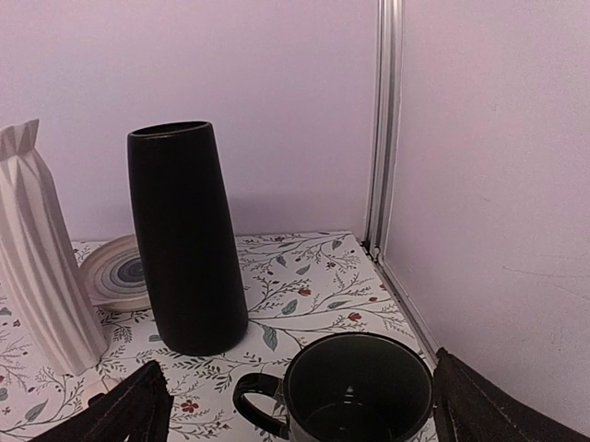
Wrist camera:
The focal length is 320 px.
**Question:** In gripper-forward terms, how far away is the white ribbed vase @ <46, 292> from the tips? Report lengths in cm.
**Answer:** 9.5 cm

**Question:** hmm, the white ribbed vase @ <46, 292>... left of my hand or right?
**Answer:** Left

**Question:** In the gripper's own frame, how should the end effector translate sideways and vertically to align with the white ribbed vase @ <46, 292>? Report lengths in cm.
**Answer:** Left by 21.0 cm, down by 5.4 cm

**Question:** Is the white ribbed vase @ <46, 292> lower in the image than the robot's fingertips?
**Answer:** No

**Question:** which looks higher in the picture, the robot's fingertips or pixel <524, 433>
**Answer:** The robot's fingertips

